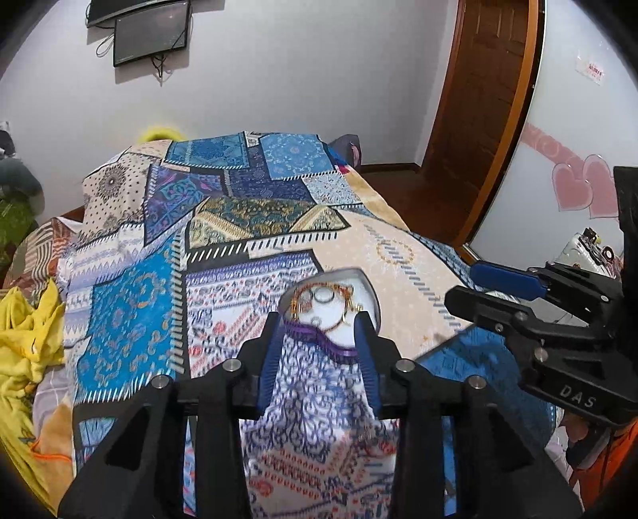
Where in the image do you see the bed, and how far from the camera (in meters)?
[247, 223], 0.336 meters

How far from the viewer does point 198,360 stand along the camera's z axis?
0.193m

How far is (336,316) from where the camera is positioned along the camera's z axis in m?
0.236

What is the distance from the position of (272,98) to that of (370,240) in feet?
4.168

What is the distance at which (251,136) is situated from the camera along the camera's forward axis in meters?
0.722

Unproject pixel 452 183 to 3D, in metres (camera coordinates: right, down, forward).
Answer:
(1.096, -0.611, 1.752)

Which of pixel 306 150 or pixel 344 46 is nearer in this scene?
pixel 306 150

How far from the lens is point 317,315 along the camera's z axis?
23.8cm

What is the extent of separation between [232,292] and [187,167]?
485 millimetres

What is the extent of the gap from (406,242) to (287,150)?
509mm

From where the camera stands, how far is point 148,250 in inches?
14.13

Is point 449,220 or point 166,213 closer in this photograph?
point 166,213

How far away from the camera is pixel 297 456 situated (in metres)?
0.143

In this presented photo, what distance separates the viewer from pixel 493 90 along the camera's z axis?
1.096 meters

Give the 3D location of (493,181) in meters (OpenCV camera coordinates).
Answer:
(0.826, -0.362, 0.909)

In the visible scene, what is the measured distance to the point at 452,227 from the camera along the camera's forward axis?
155.7 cm

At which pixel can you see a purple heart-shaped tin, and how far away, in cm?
(337,349), 20.7 cm

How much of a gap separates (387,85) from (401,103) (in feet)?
0.722

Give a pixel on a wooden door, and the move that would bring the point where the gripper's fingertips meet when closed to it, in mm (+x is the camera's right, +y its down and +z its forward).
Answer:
[478, 119], offset (1180, -1057, 1192)

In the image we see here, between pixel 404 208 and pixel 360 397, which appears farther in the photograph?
pixel 404 208
